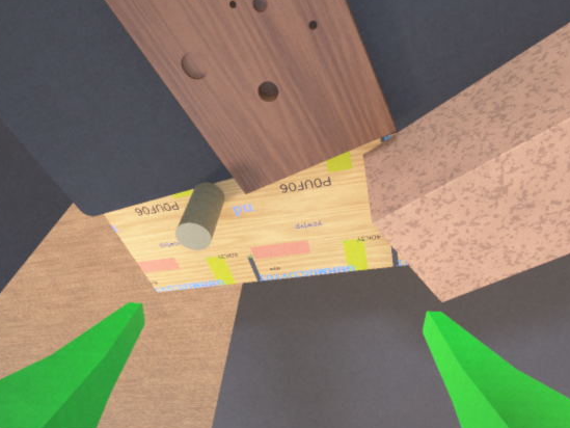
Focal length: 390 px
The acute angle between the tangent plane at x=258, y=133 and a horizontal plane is 0 degrees.
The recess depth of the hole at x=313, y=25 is 7 millimetres.
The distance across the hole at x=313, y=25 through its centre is 6 millimetres.
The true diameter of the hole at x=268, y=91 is 16 millimetres.
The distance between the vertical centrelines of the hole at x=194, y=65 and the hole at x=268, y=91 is 57 millimetres.
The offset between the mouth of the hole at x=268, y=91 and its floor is 13 millimetres.
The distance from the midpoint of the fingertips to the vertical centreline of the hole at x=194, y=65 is 86 millimetres.
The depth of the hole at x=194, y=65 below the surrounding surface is 3 millimetres.
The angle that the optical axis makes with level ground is 51 degrees.
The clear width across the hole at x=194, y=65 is 20 millimetres.
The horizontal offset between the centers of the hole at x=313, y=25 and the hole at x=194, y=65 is 91 millimetres.
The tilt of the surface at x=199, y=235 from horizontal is 0 degrees.
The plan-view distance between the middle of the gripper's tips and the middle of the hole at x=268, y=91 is 39 millimetres.
